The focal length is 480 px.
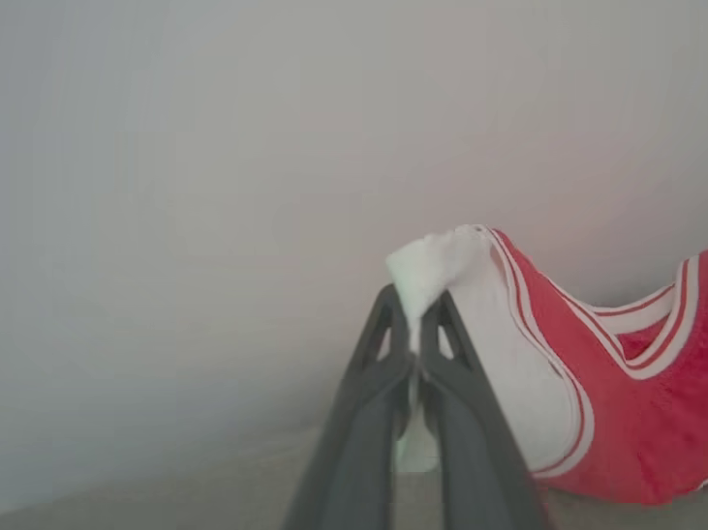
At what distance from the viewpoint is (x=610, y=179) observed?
32.9cm

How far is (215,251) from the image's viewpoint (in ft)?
1.097

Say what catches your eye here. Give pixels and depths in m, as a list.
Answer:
- plain pale wall (192, 77): 0.254 m

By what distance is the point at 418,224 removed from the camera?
0.334m

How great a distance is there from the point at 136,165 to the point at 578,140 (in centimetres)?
28.0

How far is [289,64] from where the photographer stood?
25.3 centimetres

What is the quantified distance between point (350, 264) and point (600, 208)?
0.198 metres

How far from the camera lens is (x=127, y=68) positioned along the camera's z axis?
24.9cm

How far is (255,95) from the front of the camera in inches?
10.33

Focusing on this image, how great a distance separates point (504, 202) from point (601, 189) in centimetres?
7.9

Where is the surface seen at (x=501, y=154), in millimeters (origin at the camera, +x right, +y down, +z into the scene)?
(98, -74, 305)

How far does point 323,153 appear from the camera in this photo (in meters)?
0.290

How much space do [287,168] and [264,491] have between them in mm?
188

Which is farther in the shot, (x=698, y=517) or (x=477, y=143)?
(x=477, y=143)

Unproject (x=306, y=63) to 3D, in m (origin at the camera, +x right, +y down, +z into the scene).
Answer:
(-0.026, -0.109, 0.253)

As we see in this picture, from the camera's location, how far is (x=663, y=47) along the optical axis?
0.874 ft

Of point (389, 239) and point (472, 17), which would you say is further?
point (389, 239)
